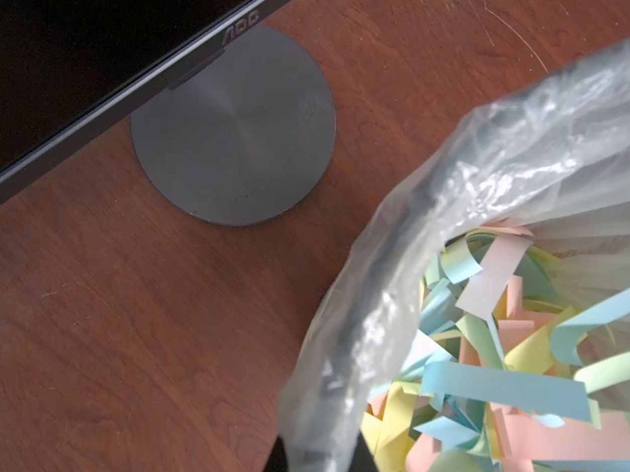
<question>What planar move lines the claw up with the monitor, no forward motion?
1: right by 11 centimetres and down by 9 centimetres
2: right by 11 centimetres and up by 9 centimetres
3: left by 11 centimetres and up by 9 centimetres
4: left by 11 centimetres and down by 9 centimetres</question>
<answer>3</answer>
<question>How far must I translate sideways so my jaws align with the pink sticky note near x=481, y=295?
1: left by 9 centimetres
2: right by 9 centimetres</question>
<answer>2</answer>
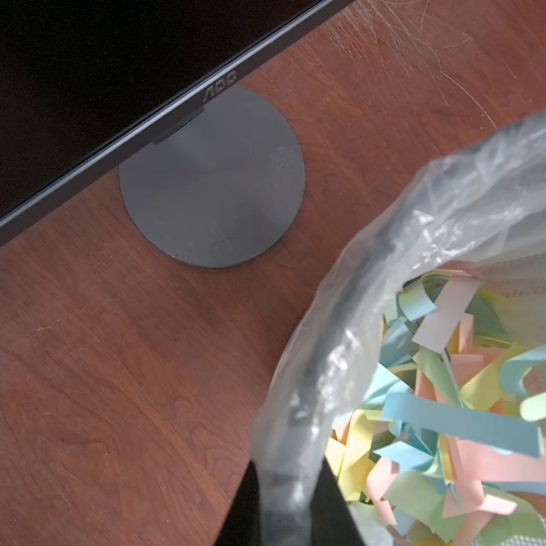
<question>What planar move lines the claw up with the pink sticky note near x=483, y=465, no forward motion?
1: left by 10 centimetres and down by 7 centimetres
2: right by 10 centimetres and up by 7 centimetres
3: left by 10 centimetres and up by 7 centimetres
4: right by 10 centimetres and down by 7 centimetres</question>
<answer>4</answer>
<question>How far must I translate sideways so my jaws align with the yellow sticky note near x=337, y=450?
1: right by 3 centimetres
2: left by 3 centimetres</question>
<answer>1</answer>
